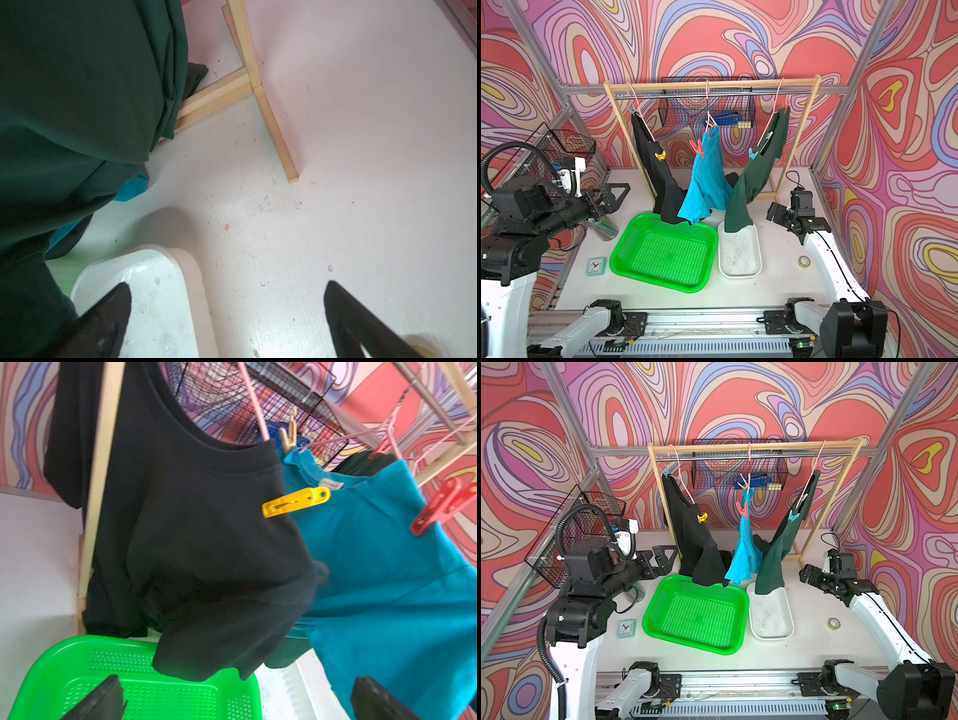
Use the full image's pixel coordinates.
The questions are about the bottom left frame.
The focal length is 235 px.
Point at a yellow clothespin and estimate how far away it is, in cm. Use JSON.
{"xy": [296, 501], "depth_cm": 18.7}
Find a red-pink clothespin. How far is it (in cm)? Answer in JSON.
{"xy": [443, 506], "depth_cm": 19.2}
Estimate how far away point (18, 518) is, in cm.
51.1
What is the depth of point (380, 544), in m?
0.253
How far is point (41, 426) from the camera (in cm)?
48.1
